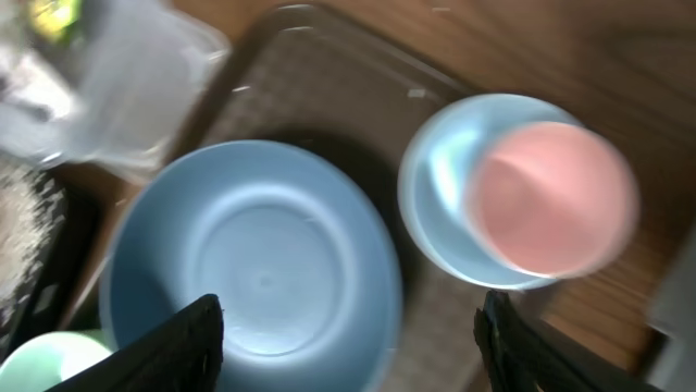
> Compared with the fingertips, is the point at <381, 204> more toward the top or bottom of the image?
top
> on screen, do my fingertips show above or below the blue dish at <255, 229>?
below
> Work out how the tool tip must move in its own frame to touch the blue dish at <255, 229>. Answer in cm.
7.3cm to the left, 7.2cm down and 17.4cm forward
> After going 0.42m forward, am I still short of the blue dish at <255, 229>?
no
